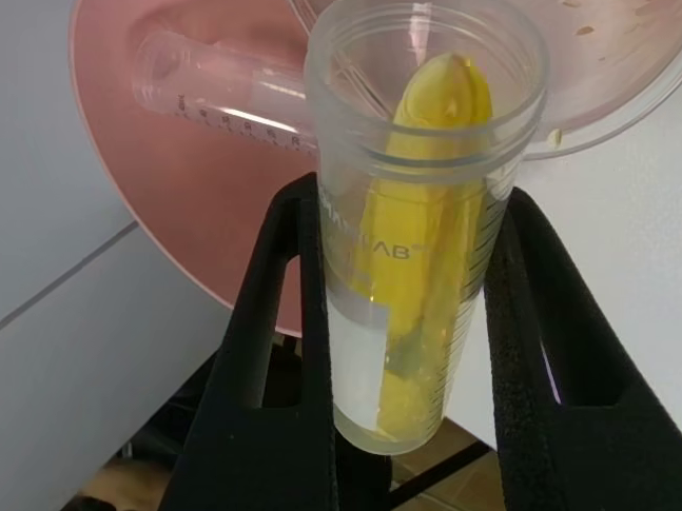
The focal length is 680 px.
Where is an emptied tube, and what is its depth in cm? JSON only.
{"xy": [205, 82], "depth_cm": 25.2}
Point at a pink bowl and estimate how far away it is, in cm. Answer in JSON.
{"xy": [199, 177], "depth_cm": 29.3}
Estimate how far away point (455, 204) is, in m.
0.10
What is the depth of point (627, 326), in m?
0.27
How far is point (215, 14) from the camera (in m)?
0.26
